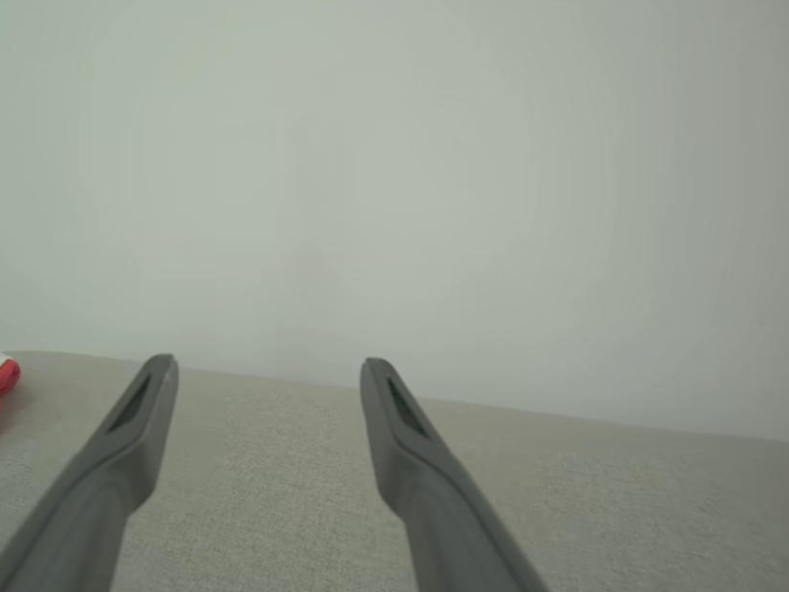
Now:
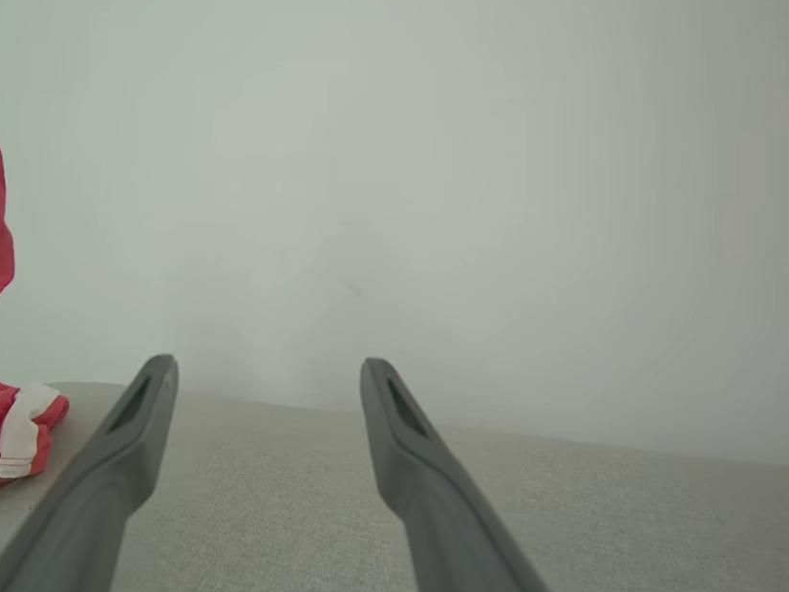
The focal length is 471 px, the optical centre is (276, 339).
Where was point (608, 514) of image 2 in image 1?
[542, 477]
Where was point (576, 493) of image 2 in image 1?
[514, 458]
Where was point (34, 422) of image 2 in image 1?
out of view
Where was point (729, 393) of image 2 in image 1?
[667, 371]
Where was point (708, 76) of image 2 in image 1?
[662, 60]
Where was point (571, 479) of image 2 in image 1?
[510, 445]
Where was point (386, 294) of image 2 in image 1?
[347, 268]
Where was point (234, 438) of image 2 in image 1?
[188, 405]
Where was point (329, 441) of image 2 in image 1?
[282, 408]
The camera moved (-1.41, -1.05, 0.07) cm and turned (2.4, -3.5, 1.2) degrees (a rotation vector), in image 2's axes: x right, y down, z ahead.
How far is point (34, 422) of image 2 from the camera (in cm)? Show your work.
Same point in image 1: out of view, so can't triangulate
Depth by eye: about 39.7 cm
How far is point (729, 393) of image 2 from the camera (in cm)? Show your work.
Same point in image 1: (667, 371)
Lens distortion: too large to triangulate
Depth by eye: about 48.1 cm
